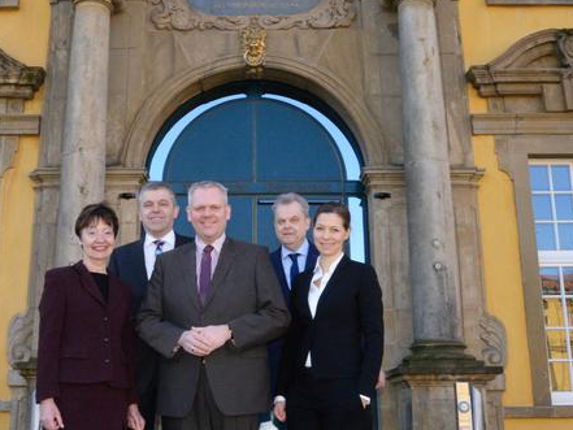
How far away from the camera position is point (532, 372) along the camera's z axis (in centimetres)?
750

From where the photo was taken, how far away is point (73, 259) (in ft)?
22.9

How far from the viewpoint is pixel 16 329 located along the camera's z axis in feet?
24.6

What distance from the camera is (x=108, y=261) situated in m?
4.28

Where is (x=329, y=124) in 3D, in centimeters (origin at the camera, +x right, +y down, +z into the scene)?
(44, -94, 838)

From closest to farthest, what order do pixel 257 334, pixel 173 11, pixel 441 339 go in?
pixel 257 334 → pixel 441 339 → pixel 173 11

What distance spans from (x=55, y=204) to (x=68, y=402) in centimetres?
432

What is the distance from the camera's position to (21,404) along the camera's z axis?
283 inches

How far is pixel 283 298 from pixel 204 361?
0.47 metres

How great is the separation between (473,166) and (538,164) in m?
0.77

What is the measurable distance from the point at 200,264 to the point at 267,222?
4.21 m

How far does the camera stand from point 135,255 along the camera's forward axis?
4.33 m

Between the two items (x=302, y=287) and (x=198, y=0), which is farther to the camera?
(x=198, y=0)

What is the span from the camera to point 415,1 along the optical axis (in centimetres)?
778

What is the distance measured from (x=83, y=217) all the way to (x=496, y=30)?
5871 millimetres

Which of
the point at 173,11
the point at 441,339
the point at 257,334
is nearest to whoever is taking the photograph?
the point at 257,334

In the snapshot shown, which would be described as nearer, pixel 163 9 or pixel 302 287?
pixel 302 287

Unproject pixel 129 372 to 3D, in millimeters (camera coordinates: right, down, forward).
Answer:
(-731, 728, 3775)

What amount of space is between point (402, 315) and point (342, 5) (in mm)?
3226

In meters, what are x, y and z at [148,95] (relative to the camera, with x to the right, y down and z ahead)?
(-1.37, -1.19, 8.00)

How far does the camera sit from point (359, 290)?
12.8 feet

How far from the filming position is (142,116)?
311 inches

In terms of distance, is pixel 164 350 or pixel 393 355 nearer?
pixel 164 350
